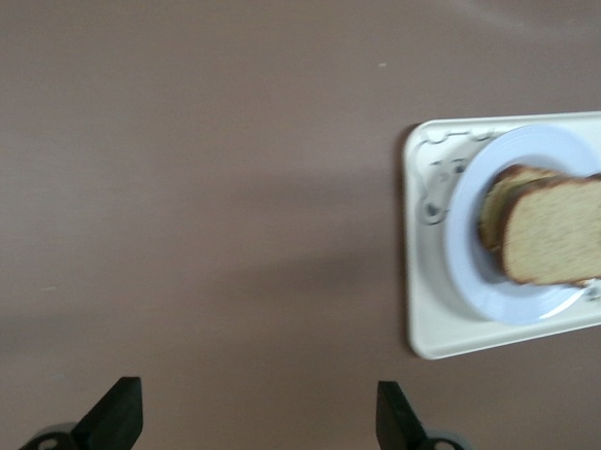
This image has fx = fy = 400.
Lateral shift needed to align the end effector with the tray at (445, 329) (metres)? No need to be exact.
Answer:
0.20 metres right
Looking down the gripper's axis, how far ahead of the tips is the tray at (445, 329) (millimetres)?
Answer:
~302 millimetres
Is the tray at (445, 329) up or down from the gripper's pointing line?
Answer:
down
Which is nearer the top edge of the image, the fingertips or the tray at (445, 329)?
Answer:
the tray at (445, 329)
